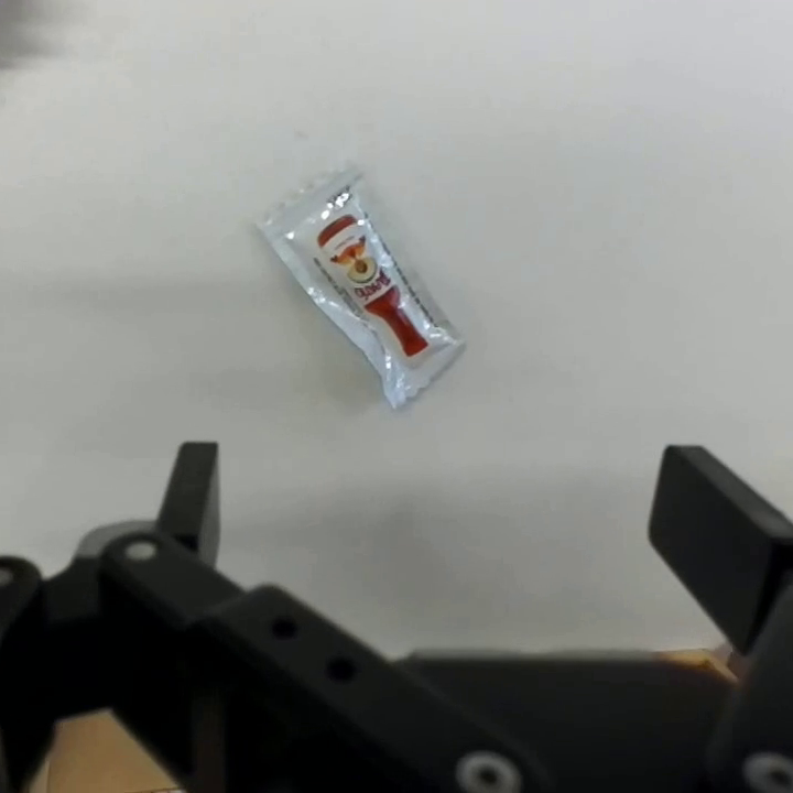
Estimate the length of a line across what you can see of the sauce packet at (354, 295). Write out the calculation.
Real span ≈ 3.3 cm
Edges: (327, 315), (402, 263)
Apparent span = sqrt((402 - 327)^2 + (315 - 263)^2) = 91 px
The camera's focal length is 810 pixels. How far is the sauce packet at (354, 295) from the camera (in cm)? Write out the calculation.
Distance from the camera = focal length * real span / apparent span = 810 * 3.3 / 91 = 29.4 cm
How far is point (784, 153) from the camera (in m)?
0.306
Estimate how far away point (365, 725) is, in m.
0.075
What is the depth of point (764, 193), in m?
0.312
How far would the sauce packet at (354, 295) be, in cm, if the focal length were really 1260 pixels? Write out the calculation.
Distance from the camera = focal length * real span / apparent span = 1260 * 3.3 / 91 = 45.7 cm
